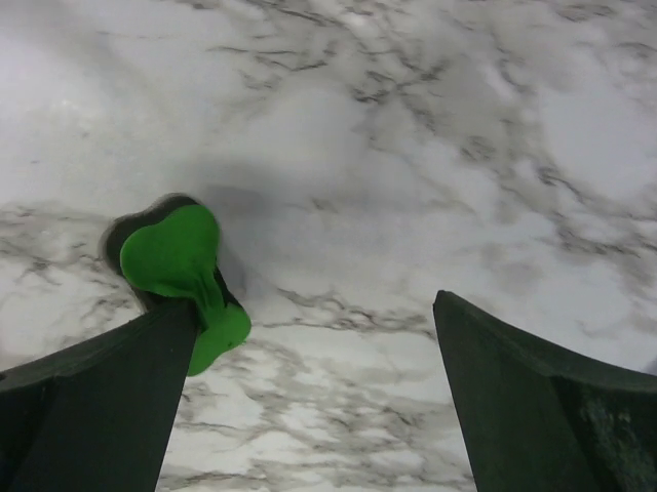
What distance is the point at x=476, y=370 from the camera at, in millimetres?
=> 110
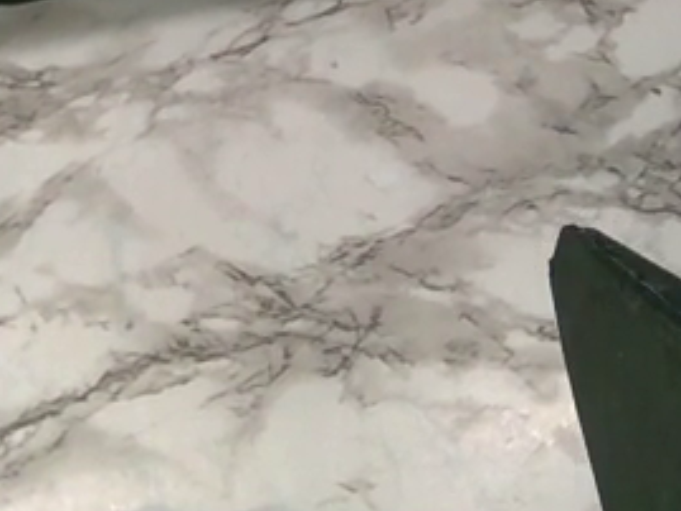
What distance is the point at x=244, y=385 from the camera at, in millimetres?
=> 447
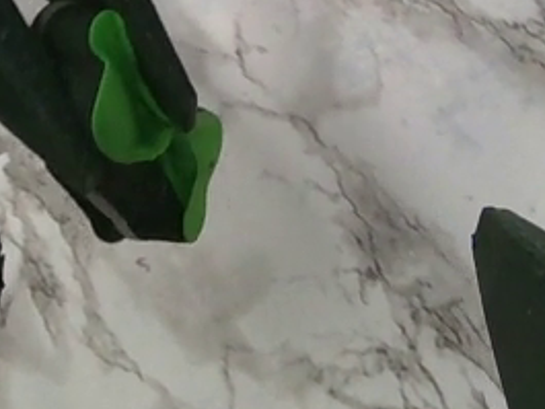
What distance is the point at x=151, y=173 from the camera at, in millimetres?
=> 176
